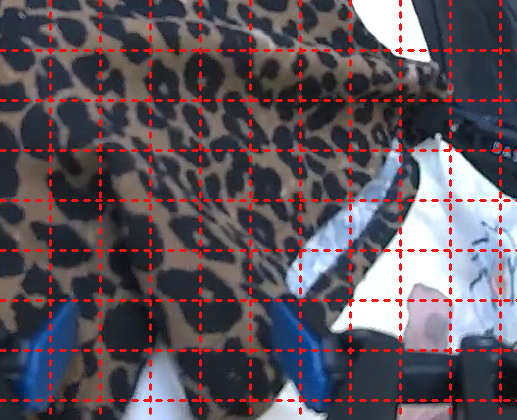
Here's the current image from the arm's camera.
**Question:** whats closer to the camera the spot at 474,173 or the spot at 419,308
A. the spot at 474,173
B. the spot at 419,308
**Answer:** B.

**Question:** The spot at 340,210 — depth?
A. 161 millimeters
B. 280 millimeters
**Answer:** B.

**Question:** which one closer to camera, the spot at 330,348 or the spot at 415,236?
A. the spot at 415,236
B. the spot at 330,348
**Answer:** B.

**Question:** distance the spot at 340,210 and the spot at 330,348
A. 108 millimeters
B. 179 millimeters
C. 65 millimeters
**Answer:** B.

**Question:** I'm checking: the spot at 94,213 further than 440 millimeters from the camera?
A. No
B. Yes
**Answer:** A.

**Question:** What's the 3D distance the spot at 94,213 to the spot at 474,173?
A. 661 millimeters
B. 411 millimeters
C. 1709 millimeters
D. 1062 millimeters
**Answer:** B.

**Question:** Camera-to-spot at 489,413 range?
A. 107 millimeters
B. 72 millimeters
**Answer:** B.

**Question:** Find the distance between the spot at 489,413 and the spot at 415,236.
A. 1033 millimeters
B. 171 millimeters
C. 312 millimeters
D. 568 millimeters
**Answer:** C.

